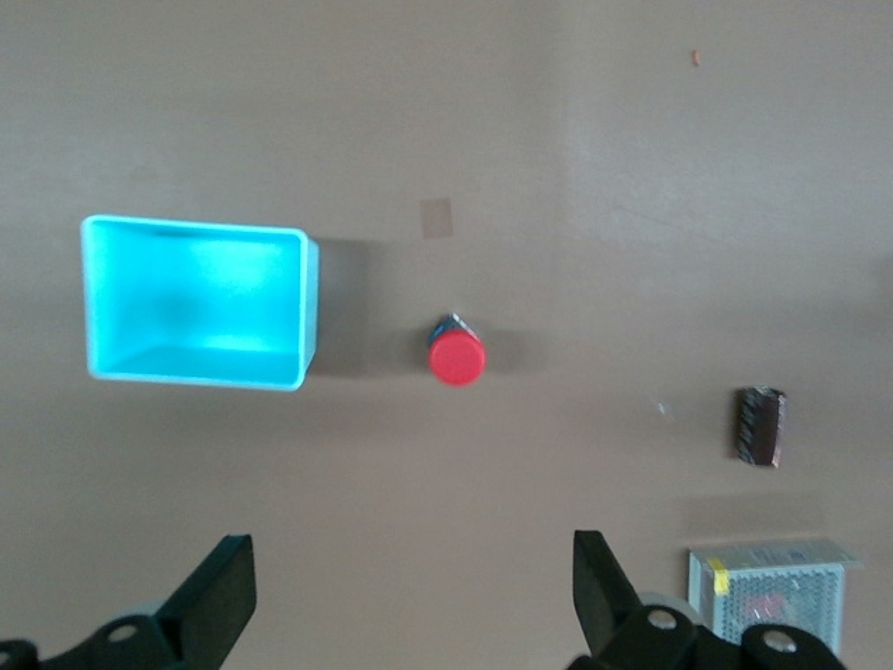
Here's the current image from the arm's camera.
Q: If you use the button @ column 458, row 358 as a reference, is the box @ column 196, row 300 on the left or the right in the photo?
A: Left
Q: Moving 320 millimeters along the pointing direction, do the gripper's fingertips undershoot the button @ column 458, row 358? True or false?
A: False
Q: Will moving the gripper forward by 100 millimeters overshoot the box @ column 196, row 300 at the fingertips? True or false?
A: False
